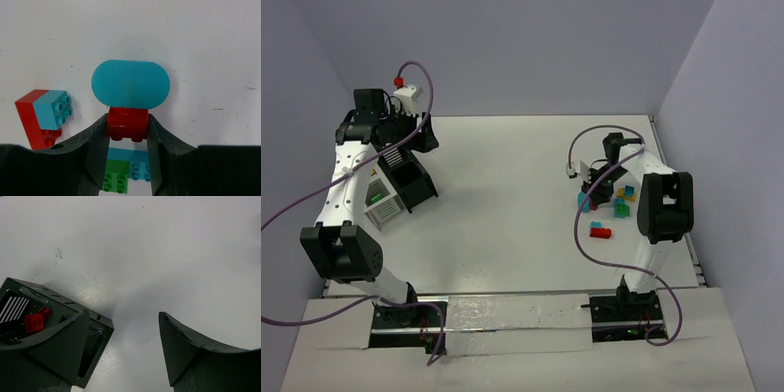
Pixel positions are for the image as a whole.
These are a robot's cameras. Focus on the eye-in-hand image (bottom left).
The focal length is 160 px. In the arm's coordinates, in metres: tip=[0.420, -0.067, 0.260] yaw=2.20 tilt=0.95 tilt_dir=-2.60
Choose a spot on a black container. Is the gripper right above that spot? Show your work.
Black container: pixel (98, 330)
Where the gripper would land: (116, 308)
Offset right in the image ≈ -0.033 m
Offset up in the image ≈ -0.034 m
Image right, in the arm's axes = (cos(yaw), sin(yaw)) = (cos(2.20), sin(2.20)) = (-0.589, 0.808)
Image up, in the arm's axes = (-sin(yaw), cos(yaw)) = (-0.808, -0.589)
Move = offset right · image right + offset up · image up = -0.033 · (-0.589, 0.808) + (-0.034) · (-0.808, -0.589) = (0.047, -0.007) m
New position = tip + move = (0.420, -0.067) + (0.047, -0.007) = (0.467, -0.074) m
Distance to move = √(0.047² + (-0.007)²) = 0.048 m
Lined up (within 0.02 m)? 0.048 ≥ 0.02, so no
